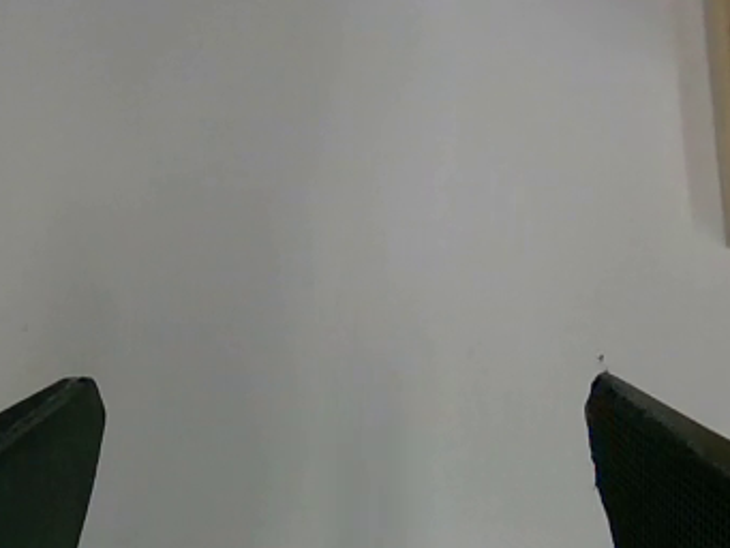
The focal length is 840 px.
Give an estimate of the distance between the point at column 41, row 189 and the point at column 690, row 206. (Unit: inches) A rough figure will do. Answer in a sentence. Answer: Taking depth into account, the point at column 41, row 189 and the point at column 690, row 206 are 14 inches apart.
Please give distance of the point at column 457, row 255 from the point at column 555, row 35. (Unit: inches) A rough figure will do. Answer in a sentence. Answer: distance from the point at column 457, row 255 to the point at column 555, row 35 is roughly 6 inches
distance from camera to the point at column 555, row 35 (inches)? A rough figure will do. Answer in a sentence. Answer: Along the camera's viewing axis, the point at column 555, row 35 is 20 inches out.
